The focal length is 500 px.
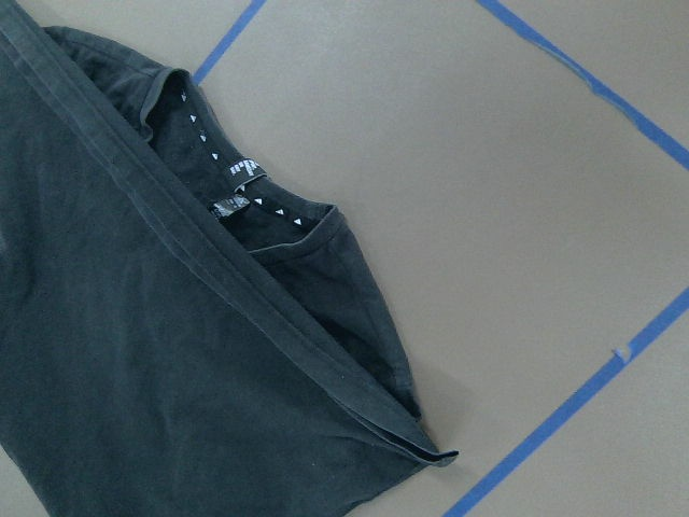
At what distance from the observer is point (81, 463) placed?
43.8cm

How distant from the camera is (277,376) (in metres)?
0.395

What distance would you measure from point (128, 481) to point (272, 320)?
19.5 cm

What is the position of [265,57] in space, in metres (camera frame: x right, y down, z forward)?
(-0.067, -0.167, 0.416)

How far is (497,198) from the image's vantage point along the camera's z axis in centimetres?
36.7

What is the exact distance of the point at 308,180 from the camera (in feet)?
1.321

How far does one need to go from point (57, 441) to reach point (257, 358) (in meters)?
0.211

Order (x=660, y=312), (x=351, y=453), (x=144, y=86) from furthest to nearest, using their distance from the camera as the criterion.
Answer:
1. (x=144, y=86)
2. (x=351, y=453)
3. (x=660, y=312)

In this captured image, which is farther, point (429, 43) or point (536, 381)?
point (429, 43)

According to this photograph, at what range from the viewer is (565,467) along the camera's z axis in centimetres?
34.8

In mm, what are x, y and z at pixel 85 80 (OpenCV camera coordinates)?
(-236, -161, 451)

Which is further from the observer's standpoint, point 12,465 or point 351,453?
point 12,465

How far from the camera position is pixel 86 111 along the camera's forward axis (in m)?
0.453

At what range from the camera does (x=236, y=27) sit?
16.70 inches

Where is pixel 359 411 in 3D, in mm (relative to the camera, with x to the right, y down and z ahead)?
(10, 115, 368)

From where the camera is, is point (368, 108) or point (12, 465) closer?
point (368, 108)

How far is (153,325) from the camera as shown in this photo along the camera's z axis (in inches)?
16.79

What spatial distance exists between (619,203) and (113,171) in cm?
41.2

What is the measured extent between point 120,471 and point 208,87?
1.111ft

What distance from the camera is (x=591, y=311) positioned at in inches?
13.73

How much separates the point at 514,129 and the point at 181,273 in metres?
0.290

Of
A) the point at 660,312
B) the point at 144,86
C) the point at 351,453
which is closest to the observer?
the point at 660,312

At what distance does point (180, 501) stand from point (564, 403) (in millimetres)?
312
